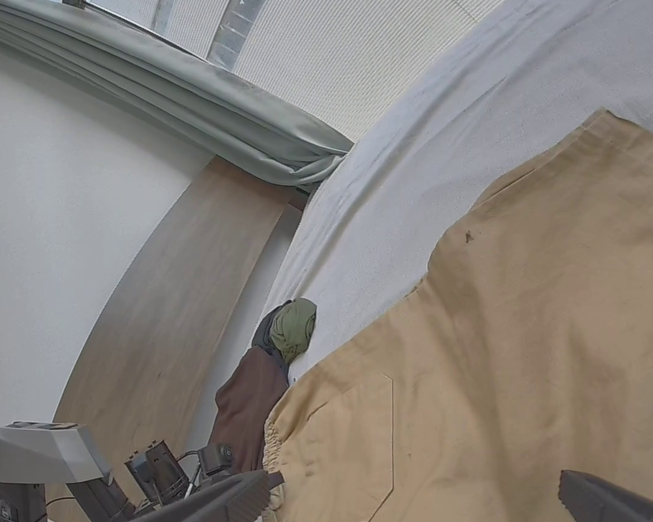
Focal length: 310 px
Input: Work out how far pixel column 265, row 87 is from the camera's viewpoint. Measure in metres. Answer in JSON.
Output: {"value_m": 1.311}
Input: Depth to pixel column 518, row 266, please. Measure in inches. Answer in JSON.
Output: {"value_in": 6.5}
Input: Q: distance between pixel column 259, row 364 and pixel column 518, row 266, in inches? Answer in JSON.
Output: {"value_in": 19.8}
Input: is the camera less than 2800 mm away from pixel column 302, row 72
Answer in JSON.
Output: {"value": true}
